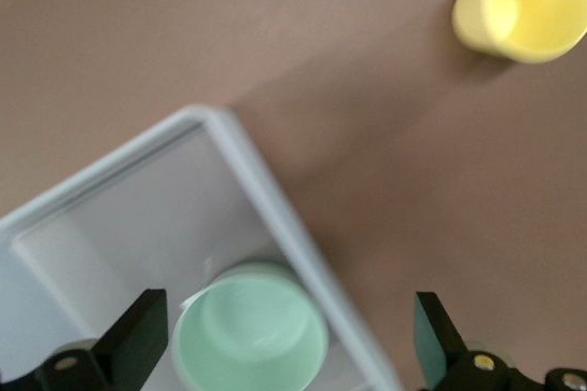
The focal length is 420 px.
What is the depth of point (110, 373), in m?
0.111
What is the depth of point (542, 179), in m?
0.369
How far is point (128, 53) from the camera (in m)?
0.331
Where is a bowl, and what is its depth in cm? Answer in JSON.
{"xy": [251, 335], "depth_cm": 37.8}
